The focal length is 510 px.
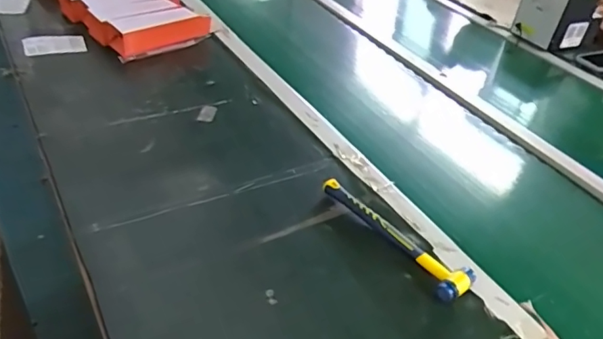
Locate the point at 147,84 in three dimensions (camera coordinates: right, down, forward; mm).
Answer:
(-290, -159, 967)

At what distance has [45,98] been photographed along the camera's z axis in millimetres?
880

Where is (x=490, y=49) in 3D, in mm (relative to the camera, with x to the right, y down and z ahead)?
(744, -473, 1970)

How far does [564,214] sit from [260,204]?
50.4 cm

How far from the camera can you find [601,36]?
1293 millimetres

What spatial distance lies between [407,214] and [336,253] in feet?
0.486

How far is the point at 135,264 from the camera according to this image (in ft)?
2.038

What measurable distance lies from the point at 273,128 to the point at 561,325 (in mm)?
531

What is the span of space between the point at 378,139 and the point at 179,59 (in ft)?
1.441

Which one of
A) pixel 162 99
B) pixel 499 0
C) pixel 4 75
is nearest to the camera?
pixel 162 99

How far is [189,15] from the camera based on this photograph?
1083mm

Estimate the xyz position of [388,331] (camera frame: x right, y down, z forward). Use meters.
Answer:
(0.100, 0.187, 0.575)

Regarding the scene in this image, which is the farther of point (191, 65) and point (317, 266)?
point (191, 65)

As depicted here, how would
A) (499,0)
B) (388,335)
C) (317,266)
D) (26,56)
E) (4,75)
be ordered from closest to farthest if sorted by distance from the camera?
(388,335), (317,266), (26,56), (499,0), (4,75)

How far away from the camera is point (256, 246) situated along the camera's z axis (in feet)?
2.155

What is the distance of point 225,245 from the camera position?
647mm

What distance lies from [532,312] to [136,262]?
489 mm

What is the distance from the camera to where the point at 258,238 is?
666mm

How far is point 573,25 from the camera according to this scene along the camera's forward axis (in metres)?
1.219

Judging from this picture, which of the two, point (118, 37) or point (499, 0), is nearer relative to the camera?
point (118, 37)

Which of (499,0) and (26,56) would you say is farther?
(499,0)

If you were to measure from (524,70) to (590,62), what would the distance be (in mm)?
150

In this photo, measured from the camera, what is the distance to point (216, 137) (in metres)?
0.867
